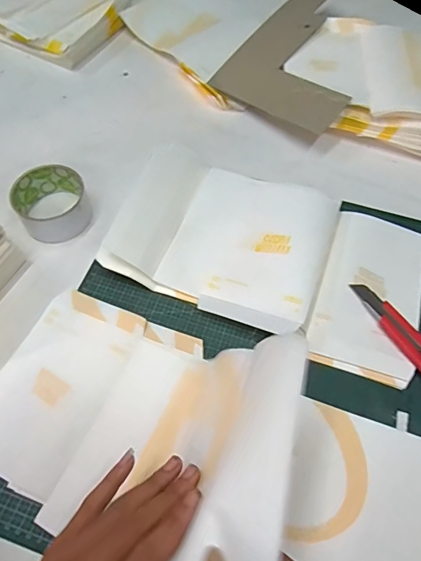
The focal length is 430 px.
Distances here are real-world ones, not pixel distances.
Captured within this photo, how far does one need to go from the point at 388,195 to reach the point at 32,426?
502mm

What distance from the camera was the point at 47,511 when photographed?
0.375m

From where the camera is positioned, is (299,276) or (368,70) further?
(368,70)

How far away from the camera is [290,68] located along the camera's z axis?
2.020ft

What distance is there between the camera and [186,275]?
0.475 metres

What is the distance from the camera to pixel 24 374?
43.2 centimetres

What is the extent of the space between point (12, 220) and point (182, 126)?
27.1 centimetres

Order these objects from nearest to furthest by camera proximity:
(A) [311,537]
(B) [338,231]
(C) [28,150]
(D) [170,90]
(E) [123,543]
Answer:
1. (E) [123,543]
2. (A) [311,537]
3. (B) [338,231]
4. (C) [28,150]
5. (D) [170,90]

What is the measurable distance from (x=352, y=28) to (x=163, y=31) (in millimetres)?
314

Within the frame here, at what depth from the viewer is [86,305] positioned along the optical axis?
1.521ft

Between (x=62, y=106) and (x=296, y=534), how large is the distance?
0.614m

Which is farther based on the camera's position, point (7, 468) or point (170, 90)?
point (170, 90)

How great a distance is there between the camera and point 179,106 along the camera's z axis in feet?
2.107

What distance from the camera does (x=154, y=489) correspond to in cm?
29.8

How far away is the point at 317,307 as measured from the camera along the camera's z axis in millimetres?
466

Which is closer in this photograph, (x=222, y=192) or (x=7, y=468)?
(x=7, y=468)

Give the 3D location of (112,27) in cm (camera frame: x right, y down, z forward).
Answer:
(-16.4, -42.3, 70.1)

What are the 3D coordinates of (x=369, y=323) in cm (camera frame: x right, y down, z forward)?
(16.9, 4.5, 45.8)

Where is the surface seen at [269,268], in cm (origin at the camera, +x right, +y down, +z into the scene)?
(6.4, -1.4, 46.5)

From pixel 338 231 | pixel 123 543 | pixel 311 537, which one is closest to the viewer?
pixel 123 543

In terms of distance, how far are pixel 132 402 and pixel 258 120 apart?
43.3 centimetres

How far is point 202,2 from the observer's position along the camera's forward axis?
73.7 centimetres

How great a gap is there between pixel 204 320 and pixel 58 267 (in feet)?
0.593
